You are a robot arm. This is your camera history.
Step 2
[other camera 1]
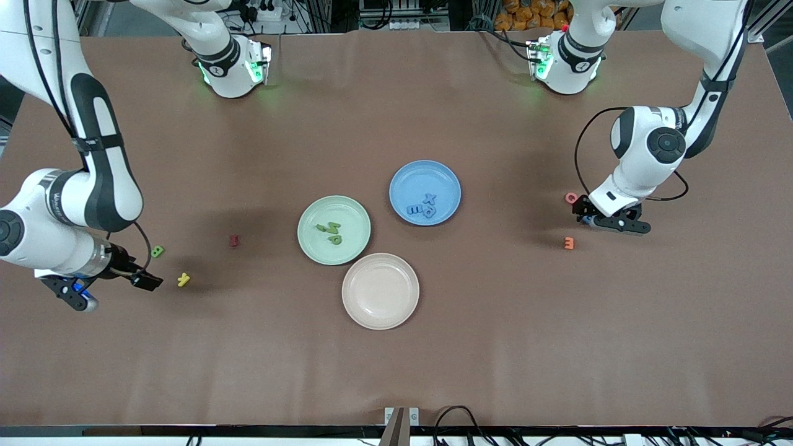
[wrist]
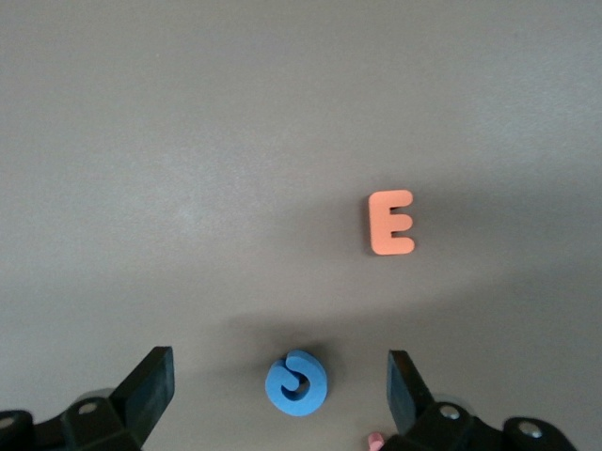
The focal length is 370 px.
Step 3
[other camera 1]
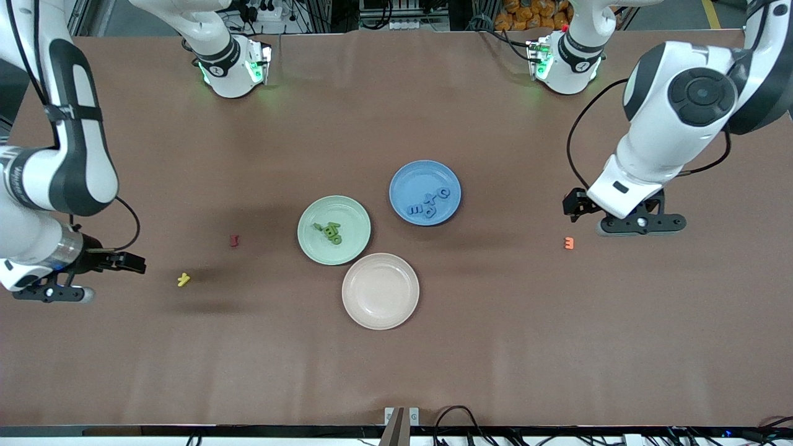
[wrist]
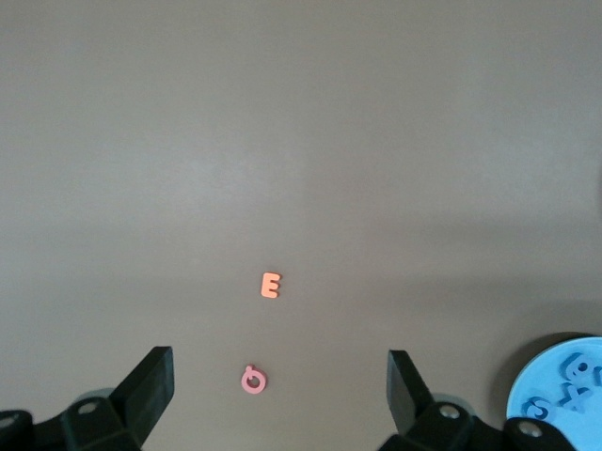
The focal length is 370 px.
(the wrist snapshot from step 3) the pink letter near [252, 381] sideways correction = Left 6.0cm.
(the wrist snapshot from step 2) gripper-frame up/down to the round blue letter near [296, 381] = Down 2.0cm.
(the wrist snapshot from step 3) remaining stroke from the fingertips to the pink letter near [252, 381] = 31.3cm.
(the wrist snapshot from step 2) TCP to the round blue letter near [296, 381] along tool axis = 2.5cm.
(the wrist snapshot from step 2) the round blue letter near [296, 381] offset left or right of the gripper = Right 0.7cm.
